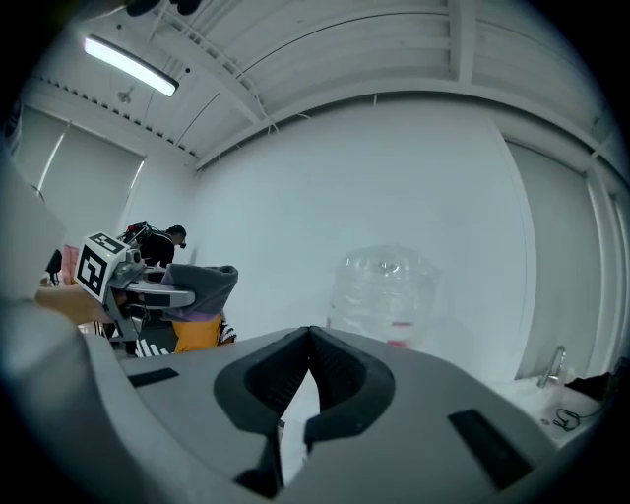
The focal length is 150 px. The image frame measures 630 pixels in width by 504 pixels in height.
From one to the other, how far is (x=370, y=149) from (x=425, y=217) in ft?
1.909

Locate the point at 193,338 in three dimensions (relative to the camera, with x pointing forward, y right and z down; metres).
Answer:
(0.770, -0.848, 0.601)

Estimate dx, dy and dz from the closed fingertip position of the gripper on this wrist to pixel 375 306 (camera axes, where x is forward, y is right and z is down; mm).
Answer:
(223, 150, 79)

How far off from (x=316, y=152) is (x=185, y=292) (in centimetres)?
122.0

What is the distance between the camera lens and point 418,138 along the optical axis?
2.331 ft

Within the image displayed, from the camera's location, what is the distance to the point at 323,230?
878 mm

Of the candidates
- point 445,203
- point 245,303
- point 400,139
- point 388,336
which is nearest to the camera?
point 388,336

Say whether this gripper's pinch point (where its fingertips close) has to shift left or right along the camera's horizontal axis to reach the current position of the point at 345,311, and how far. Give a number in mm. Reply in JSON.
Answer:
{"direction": "right", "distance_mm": 84}

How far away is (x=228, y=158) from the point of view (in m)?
1.682

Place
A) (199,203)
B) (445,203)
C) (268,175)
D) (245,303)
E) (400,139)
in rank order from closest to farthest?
(445,203) < (400,139) < (245,303) < (268,175) < (199,203)

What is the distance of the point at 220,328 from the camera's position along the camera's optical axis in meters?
0.950

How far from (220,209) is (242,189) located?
38.0 centimetres

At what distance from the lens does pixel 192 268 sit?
0.183 meters

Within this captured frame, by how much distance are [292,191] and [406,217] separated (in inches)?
30.44

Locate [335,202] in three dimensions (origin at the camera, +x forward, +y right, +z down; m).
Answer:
(0.881, 0.120, -0.303)

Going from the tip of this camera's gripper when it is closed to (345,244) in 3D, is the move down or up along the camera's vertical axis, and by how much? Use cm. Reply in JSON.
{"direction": "up", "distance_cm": 9.1}

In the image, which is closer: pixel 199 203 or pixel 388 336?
pixel 388 336

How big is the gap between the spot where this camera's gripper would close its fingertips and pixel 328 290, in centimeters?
70.6

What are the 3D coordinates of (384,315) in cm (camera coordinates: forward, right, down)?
(31.4, 16.1, 15.0)

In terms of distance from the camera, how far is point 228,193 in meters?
1.433

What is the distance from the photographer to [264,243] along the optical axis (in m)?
1.052

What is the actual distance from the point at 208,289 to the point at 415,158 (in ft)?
3.634

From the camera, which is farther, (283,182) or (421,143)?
(283,182)

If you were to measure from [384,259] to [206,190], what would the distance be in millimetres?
2421

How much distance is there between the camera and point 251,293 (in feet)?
3.319

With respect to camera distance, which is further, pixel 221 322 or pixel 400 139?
pixel 221 322

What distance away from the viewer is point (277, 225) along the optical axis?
1035 mm
